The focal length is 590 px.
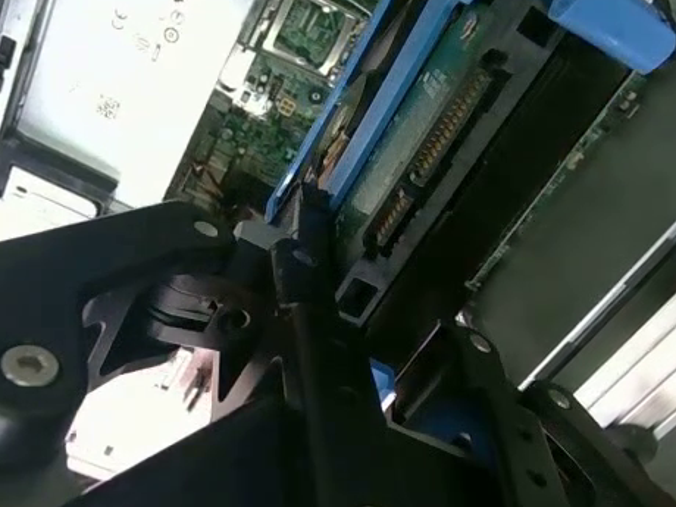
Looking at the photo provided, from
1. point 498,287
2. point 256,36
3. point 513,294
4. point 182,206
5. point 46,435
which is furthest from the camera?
point 498,287

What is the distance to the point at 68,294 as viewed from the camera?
79 mm

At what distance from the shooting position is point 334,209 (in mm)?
153

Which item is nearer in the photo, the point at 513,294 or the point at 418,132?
the point at 418,132

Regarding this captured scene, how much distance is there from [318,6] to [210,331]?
1.071 ft

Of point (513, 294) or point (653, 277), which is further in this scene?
point (513, 294)

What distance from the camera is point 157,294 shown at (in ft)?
0.342

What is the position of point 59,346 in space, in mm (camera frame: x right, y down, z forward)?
(-35, 12, 71)

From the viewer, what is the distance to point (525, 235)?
18.24 inches

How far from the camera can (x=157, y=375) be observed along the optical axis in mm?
532

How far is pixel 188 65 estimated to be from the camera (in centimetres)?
26.7

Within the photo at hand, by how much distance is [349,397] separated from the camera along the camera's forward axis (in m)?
0.081

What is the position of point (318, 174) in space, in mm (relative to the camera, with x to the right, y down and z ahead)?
(-6, -24, 182)

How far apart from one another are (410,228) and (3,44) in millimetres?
223

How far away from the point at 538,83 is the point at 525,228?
0.382 metres

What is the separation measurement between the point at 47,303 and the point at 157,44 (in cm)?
21.6

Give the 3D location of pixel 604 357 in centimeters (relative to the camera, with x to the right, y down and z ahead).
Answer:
(14.9, 5.9, 32.7)

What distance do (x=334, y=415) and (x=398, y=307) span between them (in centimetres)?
5.4

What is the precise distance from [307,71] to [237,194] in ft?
0.339

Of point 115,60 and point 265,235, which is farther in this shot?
point 115,60

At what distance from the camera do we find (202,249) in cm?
10.6

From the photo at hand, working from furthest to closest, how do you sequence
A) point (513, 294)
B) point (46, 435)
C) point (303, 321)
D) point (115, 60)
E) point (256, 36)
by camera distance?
1. point (513, 294)
2. point (256, 36)
3. point (115, 60)
4. point (303, 321)
5. point (46, 435)

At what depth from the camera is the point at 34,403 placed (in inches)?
2.47
